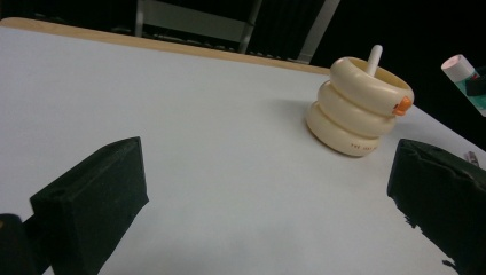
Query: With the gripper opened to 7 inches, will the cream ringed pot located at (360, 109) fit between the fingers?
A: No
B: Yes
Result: B: Yes
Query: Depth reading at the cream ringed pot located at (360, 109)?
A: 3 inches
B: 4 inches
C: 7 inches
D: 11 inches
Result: D: 11 inches
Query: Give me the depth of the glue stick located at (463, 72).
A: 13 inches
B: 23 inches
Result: A: 13 inches
